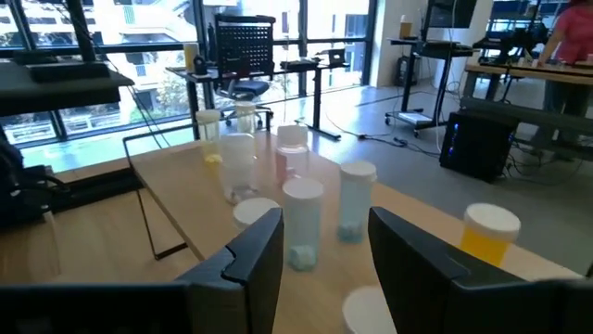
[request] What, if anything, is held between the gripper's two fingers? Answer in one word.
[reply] Nothing
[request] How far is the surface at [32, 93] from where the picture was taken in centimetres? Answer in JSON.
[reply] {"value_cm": 73.1}
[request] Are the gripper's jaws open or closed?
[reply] Open
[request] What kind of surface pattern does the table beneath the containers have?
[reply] Light wood look
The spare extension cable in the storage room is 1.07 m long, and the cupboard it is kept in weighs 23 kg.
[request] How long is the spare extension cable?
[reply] The spare extension cable is 1.07 m long.
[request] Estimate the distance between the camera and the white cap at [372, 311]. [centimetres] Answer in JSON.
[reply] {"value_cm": 18.3}
